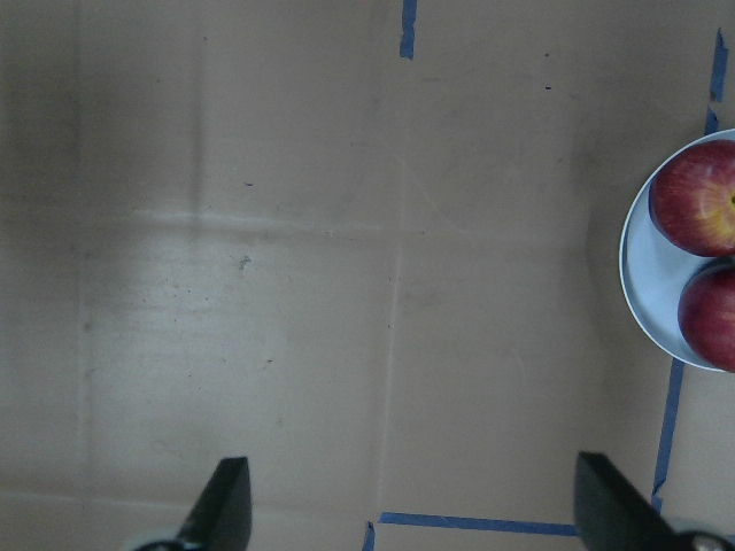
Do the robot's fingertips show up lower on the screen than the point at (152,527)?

no

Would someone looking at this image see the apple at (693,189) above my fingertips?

yes

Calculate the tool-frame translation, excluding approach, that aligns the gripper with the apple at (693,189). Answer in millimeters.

196 millimeters right; 95 millimeters up

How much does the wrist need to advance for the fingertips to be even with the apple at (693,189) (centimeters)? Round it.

20 centimeters

